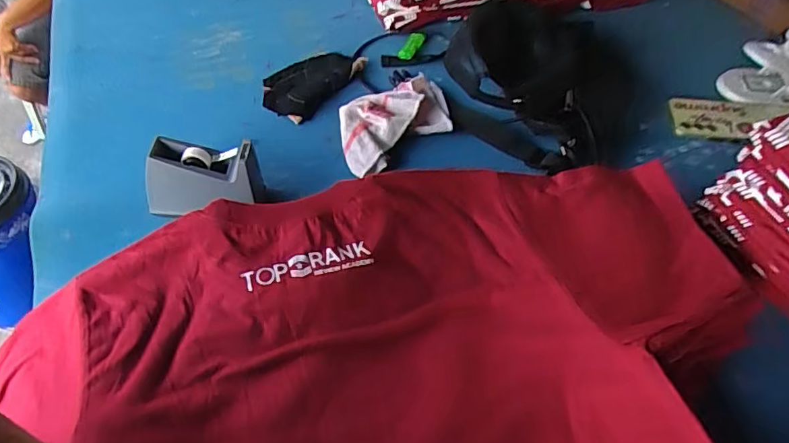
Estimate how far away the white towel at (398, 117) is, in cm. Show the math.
Edge pixels: (341, 145), (447, 106)
Actual span ≈ 15.9 cm
Span in pixels = √((447 - 341)² + (145 - 106)²) = 113 px
Focal length ≈ 520 px
Depth = focal length × actual span / span in pixels = 520 × 15.9 / 113 = 73.2 cm
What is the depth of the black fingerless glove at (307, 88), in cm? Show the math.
Edge pixels: (274, 113), (338, 52)
Actual span ≈ 13.8 cm
Span in pixels = √((338 - 274)² + (113 - 52)²) = 88 px
Depth = focal length × actual span / span in pixels = 520 × 13.8 / 88 = 81.5 cm
